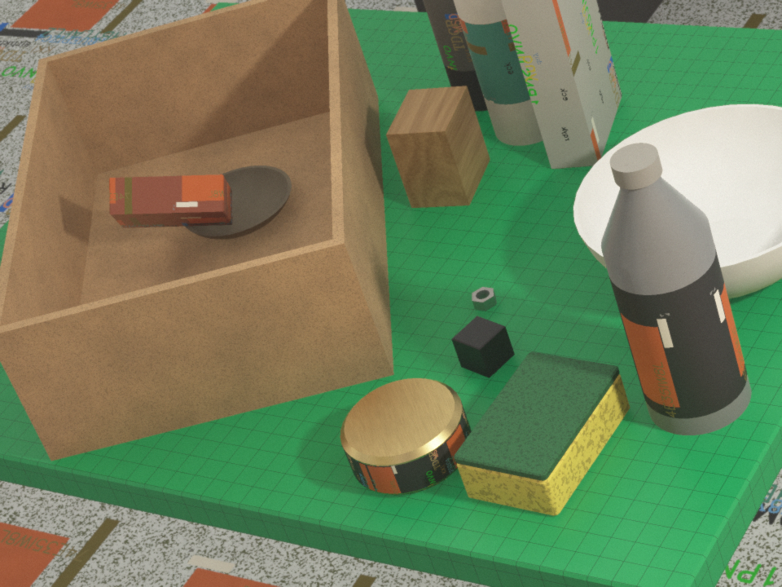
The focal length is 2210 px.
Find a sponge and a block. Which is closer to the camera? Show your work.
Sponge: pixel (542, 433), depth ~ 141.6 cm
Block: pixel (438, 147), depth ~ 168.0 cm
Compare the depths: 141.6 < 168.0
Closer to the camera: sponge
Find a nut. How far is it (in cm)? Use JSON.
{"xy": [484, 298], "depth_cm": 159.6}
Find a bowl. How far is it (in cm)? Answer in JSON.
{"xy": [251, 201], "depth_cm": 179.1}
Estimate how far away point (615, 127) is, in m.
1.736
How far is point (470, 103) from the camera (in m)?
1.716
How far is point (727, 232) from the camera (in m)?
1.582
